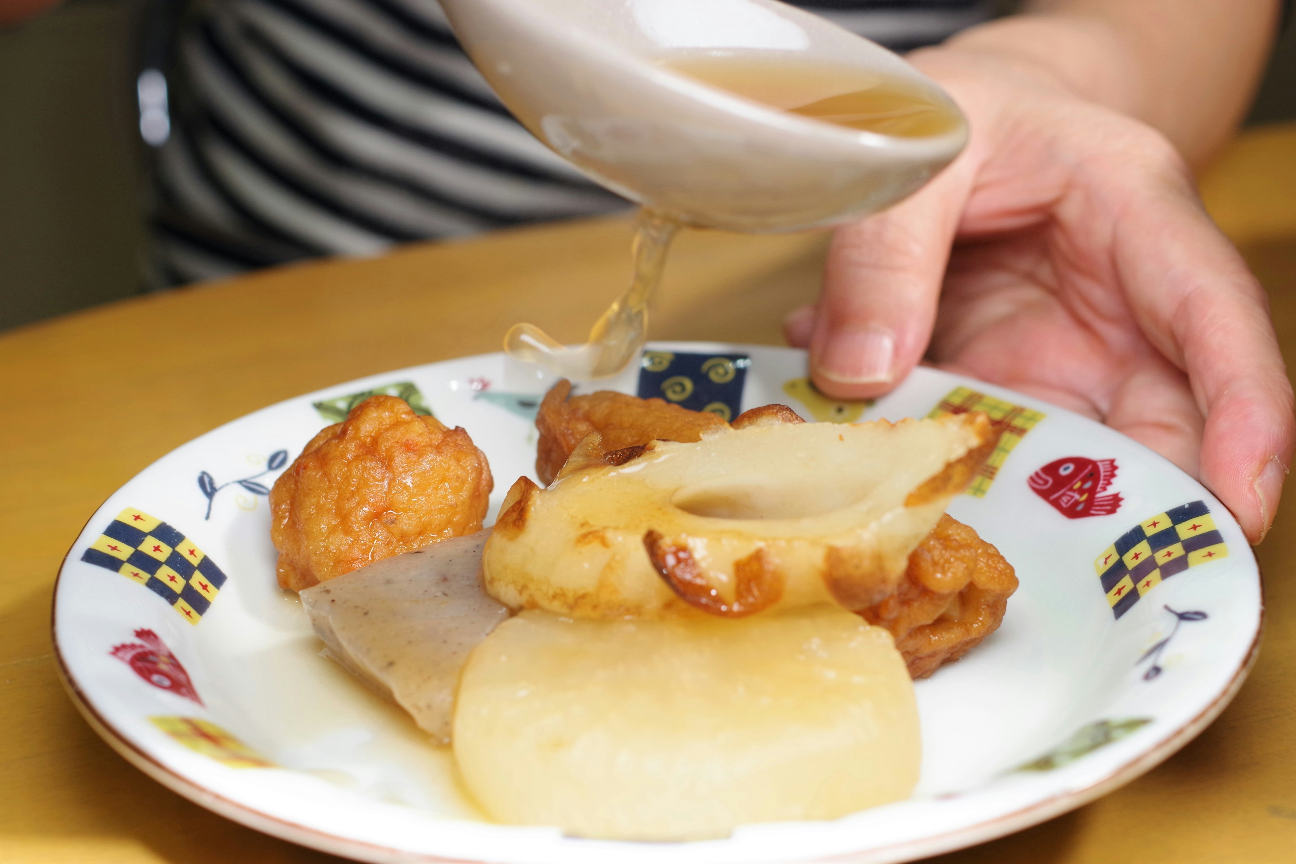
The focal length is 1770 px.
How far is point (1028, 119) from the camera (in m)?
0.450
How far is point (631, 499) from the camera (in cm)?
29.9
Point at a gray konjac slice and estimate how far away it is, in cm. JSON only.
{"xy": [410, 623], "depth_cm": 30.4}
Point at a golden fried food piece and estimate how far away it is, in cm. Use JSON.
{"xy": [731, 518], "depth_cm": 30.5}
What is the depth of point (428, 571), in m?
0.320
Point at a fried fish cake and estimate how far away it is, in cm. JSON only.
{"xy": [373, 492], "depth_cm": 33.9}
